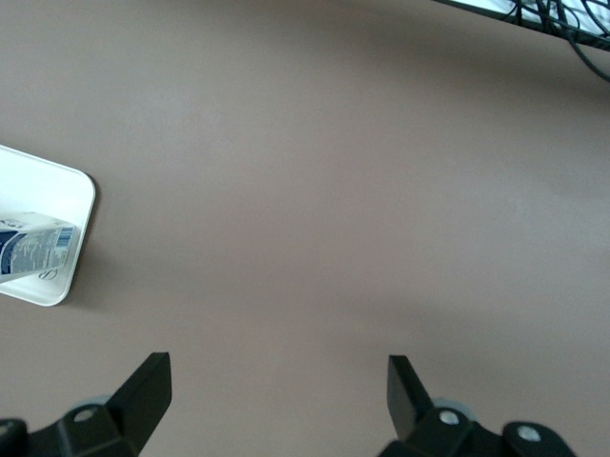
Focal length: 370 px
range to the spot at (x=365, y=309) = 57.5 cm
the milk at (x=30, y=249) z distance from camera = 48.5 cm
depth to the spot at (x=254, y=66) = 54.9 cm
